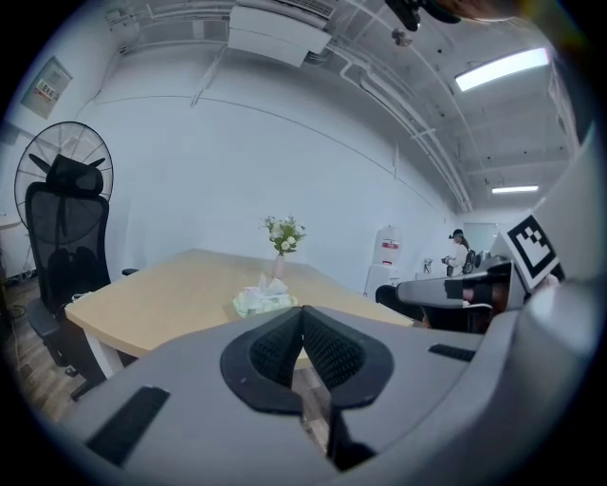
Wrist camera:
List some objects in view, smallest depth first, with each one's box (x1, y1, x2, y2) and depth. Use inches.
- white flower bouquet: [263, 215, 305, 256], 26.1 in
- pink flower vase: [272, 254, 285, 279], 28.6 in

